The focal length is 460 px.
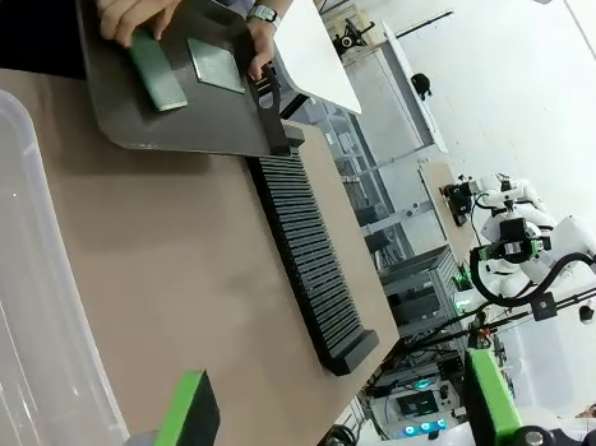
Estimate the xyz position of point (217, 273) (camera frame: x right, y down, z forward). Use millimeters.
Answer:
(-113, 70, 638)

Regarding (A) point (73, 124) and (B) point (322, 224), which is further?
(B) point (322, 224)

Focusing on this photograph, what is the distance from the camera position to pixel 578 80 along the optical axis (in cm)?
357.9

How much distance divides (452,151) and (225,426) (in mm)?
4075

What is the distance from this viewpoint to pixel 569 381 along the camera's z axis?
2223mm

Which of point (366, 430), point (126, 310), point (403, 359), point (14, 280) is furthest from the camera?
point (403, 359)

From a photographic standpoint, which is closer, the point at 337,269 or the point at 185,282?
the point at 185,282

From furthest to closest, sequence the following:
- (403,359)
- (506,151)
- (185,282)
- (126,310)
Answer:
(506,151)
(403,359)
(185,282)
(126,310)

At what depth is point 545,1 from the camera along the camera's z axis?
10.664ft

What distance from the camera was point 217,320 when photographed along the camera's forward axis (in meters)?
0.599

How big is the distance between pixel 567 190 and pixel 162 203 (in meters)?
4.122

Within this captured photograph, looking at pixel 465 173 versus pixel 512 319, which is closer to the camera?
pixel 512 319

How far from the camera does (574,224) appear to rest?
0.899m

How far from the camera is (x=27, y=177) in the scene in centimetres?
32.6

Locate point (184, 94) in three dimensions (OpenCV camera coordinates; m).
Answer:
(-0.154, -0.172, 0.595)

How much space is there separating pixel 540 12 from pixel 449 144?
1617mm

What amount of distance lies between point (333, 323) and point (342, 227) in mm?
303

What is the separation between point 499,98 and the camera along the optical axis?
3928 mm

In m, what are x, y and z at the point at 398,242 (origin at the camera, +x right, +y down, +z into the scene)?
(0.787, 0.153, 3.557)

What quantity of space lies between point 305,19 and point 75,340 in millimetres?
1460

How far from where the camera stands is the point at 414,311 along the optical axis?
8.832 feet

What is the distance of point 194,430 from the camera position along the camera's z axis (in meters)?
0.126

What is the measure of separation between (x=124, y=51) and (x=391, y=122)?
3.924 metres
